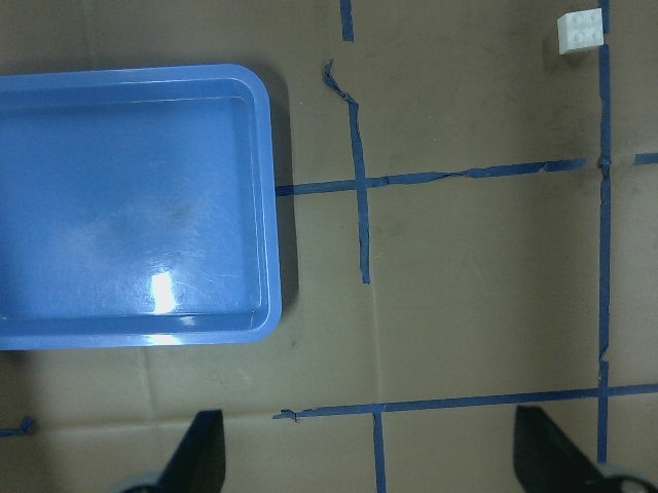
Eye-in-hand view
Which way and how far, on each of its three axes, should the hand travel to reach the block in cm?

right by 20.9 cm, up by 22.2 cm, forward by 29.2 cm

